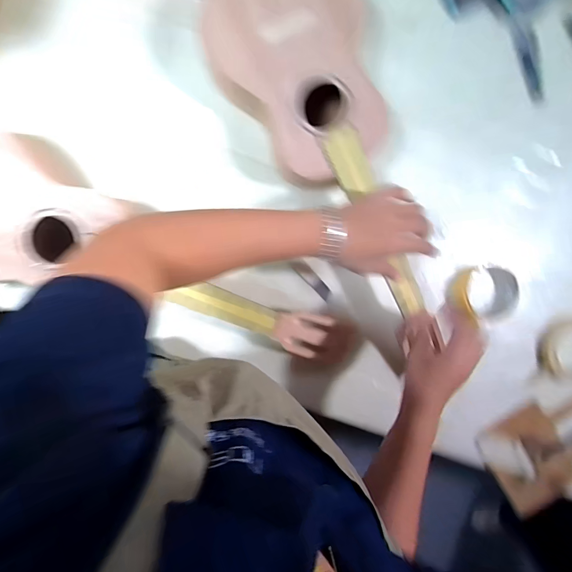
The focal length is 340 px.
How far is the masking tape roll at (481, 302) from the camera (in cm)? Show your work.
Edges: (445, 293), (519, 293)
Physical size ~ 11.2 cm
Apparent size = 519 - 445 = 74 px
Depth = focal length * physical size / apparent size = 340 * 11.2 / 74 = 51.5 cm
